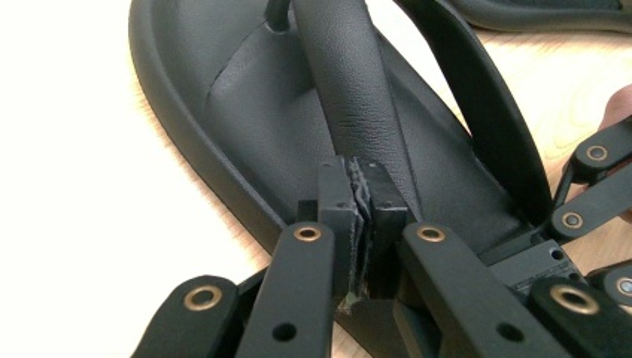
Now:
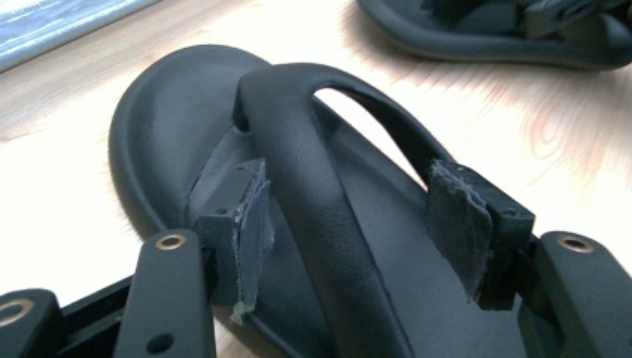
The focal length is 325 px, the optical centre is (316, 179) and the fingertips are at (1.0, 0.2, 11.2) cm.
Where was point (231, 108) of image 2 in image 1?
[265, 4]
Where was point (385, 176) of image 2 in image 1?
[422, 104]
